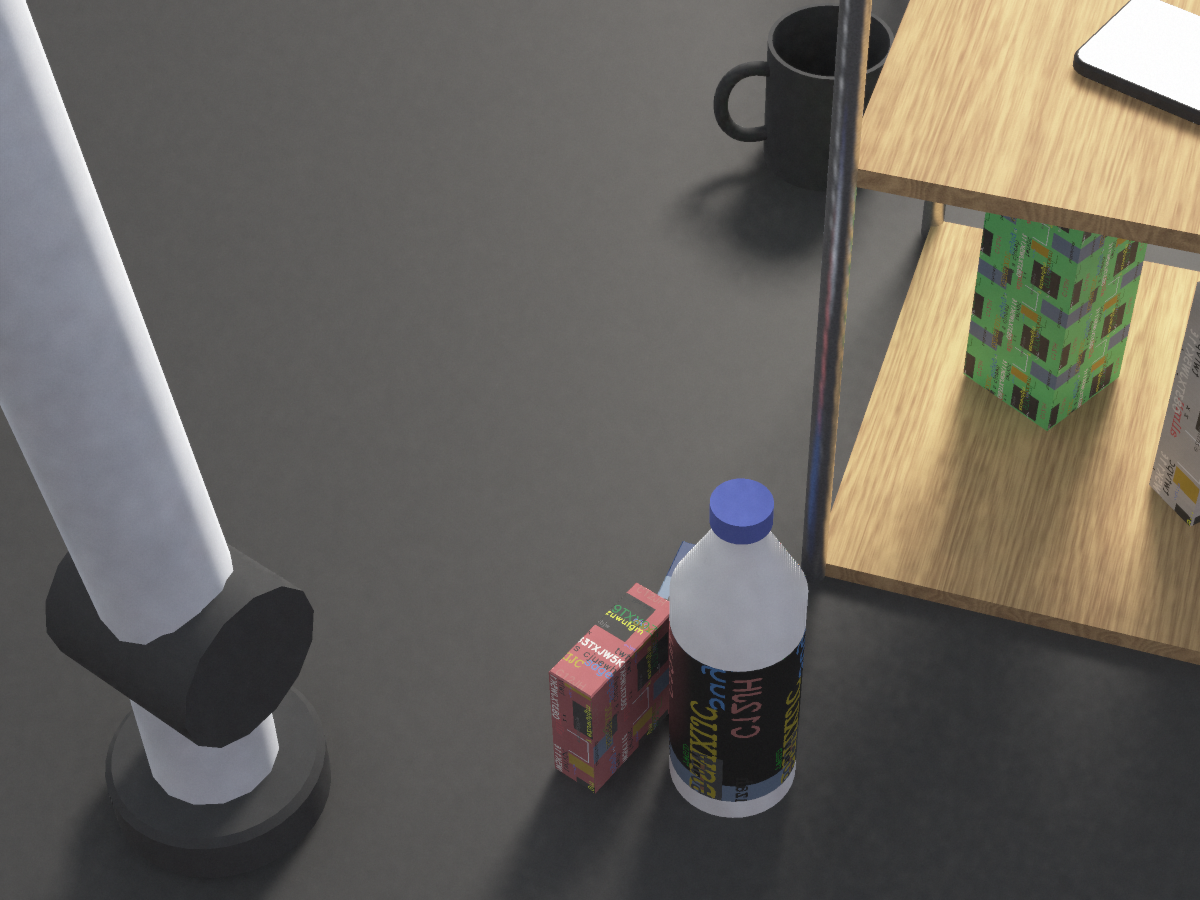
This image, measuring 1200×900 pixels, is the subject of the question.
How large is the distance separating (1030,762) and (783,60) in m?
0.555

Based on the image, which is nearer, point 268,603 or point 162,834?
point 268,603

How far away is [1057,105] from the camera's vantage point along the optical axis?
1.074 m

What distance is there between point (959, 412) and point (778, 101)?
10.48 inches

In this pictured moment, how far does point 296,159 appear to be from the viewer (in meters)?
1.536

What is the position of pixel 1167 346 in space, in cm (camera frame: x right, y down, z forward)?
(35.6, -6.5, 137.3)

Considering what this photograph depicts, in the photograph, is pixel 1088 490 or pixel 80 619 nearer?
pixel 80 619

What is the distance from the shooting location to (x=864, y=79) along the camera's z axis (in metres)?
1.004

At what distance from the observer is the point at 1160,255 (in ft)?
4.747

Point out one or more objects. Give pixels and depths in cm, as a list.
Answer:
- box [611,688]: 112.1 cm

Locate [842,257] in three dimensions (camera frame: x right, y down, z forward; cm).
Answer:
(12.0, -9.5, 108.0)

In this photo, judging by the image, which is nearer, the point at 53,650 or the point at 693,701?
the point at 693,701

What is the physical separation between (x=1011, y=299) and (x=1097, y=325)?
5.4 cm

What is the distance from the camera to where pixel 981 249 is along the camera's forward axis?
1.283m

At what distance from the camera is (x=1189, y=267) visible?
1438 millimetres

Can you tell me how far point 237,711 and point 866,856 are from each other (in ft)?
1.098

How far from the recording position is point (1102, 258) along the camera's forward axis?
124.3 centimetres

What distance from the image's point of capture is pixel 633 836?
1.149 metres
